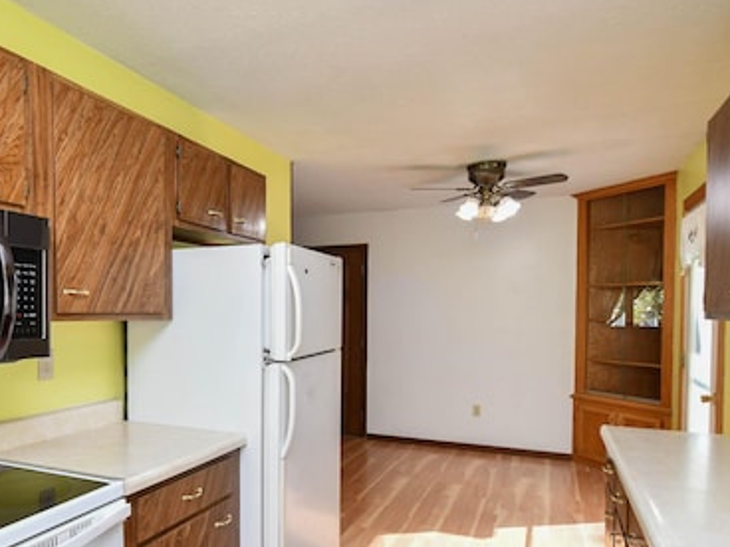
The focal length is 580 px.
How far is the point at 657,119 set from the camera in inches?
127

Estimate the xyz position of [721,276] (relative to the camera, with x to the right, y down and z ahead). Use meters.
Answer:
(1.07, 0.02, 1.98)

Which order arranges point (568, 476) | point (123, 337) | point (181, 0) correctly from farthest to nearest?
point (568, 476)
point (123, 337)
point (181, 0)

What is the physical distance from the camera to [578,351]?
513 centimetres

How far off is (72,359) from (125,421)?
363 mm

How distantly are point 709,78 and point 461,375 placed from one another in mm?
3353

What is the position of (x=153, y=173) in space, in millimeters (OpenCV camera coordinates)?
(-771, -361, 2025)

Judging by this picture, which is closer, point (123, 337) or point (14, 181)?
point (14, 181)

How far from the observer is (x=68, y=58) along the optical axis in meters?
1.97

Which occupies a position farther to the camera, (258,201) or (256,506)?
(258,201)

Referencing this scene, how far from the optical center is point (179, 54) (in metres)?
2.15

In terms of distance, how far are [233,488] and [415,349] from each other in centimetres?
378

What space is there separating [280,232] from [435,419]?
9.33 feet

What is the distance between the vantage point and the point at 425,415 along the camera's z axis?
5587mm

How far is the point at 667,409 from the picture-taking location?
14.6 feet

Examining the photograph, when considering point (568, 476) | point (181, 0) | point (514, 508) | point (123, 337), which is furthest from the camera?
point (568, 476)

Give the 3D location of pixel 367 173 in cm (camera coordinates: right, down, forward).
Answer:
(-1, -68, 414)

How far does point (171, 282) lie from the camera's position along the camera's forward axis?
2124 mm

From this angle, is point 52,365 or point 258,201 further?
point 258,201

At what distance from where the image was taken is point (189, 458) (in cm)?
174

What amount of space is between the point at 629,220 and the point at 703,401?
1893mm

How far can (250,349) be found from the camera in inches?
81.2

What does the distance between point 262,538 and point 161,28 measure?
1.86 m
